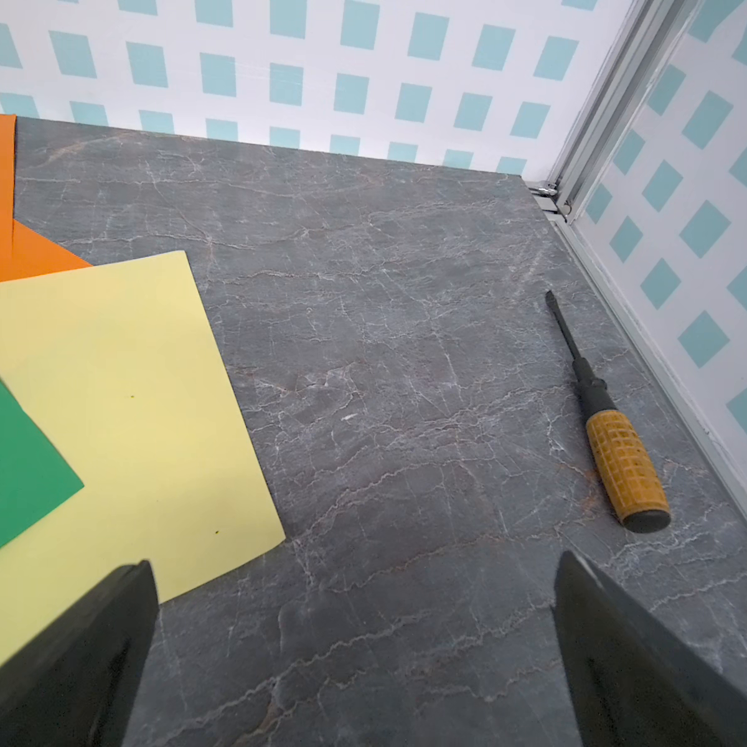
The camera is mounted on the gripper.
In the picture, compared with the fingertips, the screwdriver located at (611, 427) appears higher.
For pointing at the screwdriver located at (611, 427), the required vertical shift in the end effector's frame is down.
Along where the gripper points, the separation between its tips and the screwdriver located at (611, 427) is 12 cm.
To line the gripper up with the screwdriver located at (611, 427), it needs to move 14 cm to the right.
